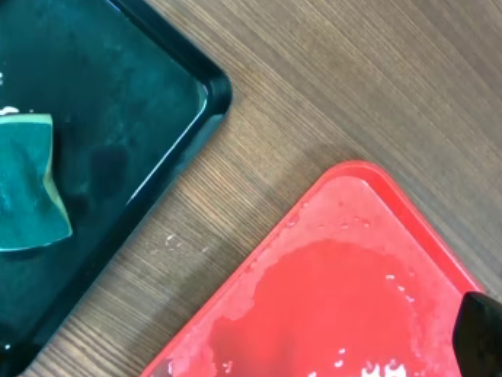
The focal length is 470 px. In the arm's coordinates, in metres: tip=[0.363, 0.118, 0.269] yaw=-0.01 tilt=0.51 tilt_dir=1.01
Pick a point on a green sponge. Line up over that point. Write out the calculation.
Green sponge: pixel (8, 139)
Where the gripper would land: (116, 187)
Error right in the image ≈ -0.072 m
Error up in the image ≈ 0.037 m
Image right, in the arm's axes = (cos(yaw), sin(yaw)) = (cos(-0.01), sin(-0.01)) = (1.000, -0.010)
Image up, in the arm's axes = (-sin(yaw), cos(yaw)) = (0.010, 1.000)
Move = error right * image right + error up * image up = -0.072 * (1.000, -0.010) + 0.037 * (0.010, 1.000) = (-0.072, 0.038) m
Goal = tip + move = (0.363, 0.118) + (-0.072, 0.038) = (0.291, 0.156) m
Distance to move = sqrt((-0.072)^2 + 0.038^2) = 0.081 m
Lined up to begin with (within 0.02 m)? 0.081 >= 0.02, so no
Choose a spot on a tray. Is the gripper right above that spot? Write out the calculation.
Tray: pixel (42, 42)
Where the gripper would land: (116, 187)
Error right in the image ≈ -0.053 m
Error up in the image ≈ 0.107 m
Image right, in the arm's axes = (cos(yaw), sin(yaw)) = (cos(-0.01), sin(-0.01)) = (1.000, -0.010)
Image up, in the arm's axes = (-sin(yaw), cos(yaw)) = (0.010, 1.000)
Move = error right * image right + error up * image up = -0.053 * (1.000, -0.010) + 0.107 * (0.010, 1.000) = (-0.052, 0.108) m
Goal = tip + move = (0.363, 0.118) + (-0.052, 0.108) = (0.311, 0.226) m
Distance to move = sqrt((-0.052)^2 + 0.108^2) = 0.120 m
Lined up (within 0.02 m)? 0.120 >= 0.02, so no
